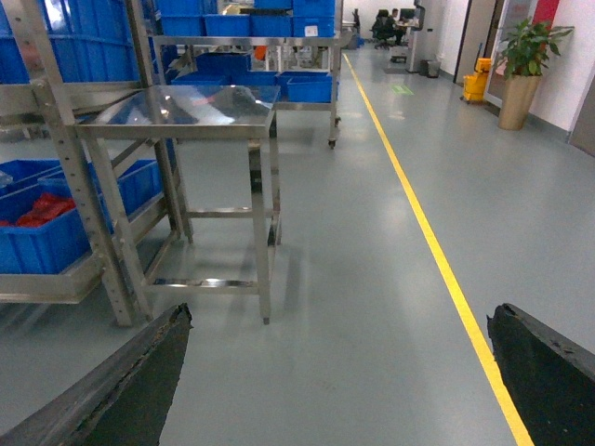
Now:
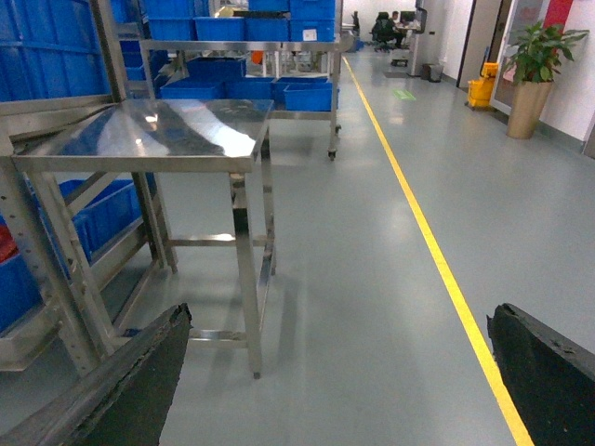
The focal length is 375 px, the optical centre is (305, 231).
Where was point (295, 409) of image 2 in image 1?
[299, 346]
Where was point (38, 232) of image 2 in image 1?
[90, 190]
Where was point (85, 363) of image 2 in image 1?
[121, 307]
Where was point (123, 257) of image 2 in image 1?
[145, 227]
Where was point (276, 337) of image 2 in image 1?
[282, 293]
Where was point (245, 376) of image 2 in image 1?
[256, 322]
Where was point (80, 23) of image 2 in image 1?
[116, 19]
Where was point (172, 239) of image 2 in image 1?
[189, 211]
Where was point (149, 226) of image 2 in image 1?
[169, 199]
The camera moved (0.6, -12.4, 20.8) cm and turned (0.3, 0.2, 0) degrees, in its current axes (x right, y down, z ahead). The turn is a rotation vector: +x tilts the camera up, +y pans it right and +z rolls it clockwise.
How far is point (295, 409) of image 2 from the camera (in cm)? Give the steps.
Match in image 1: (299, 346)
Lens distortion: small
Corrected for the turn = (299, 346) rotated by (-0.3, -0.2, 0) degrees = (298, 348)
Parallax in y = 348 - 409 = -61 px
Pixels from centre = 348 - 231 = 117 px
Depth = (focal length * move down - pixels from centre * move ahead) / parallax = (375 * (-12.4) - 117 * 20.8) / (-61) = (-4650 - 2433.6) / (-61) = -7083.6 / (-61) = 116.1 cm
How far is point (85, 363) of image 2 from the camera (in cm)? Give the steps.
Match in image 1: (121, 307)
Lens distortion: small
Corrected for the turn = (121, 307) rotated by (-0.3, -0.2, 0) degrees = (119, 309)
Parallax in y = 309 - 363 = -54 px
Pixels from centre = 309 - 231 = 78 px
Depth = (focal length * move down - pixels from centre * move ahead) / parallax = (375 * (-12.4) - 78 * 20.8) / (-54) = (-4650 - 1622.4) / (-54) = -6272.4 / (-54) = 116.2 cm
